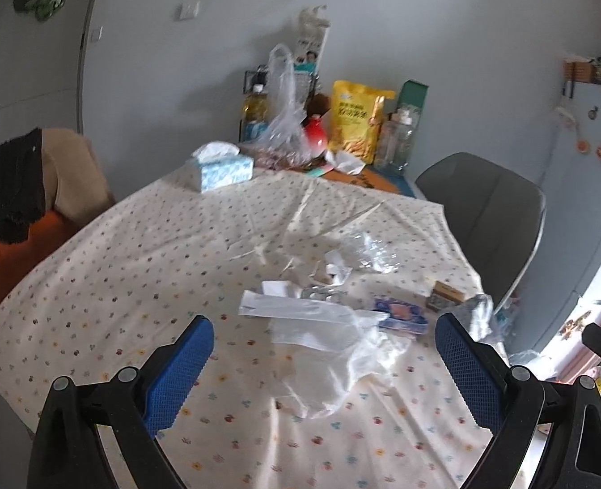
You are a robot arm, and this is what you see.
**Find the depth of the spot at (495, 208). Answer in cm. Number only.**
70.7

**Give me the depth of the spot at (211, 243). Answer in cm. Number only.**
40.3

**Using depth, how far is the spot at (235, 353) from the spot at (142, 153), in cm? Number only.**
142.6

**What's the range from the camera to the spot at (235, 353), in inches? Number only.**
9.8

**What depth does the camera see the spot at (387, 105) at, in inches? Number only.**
33.6

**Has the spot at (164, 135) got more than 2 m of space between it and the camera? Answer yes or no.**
no

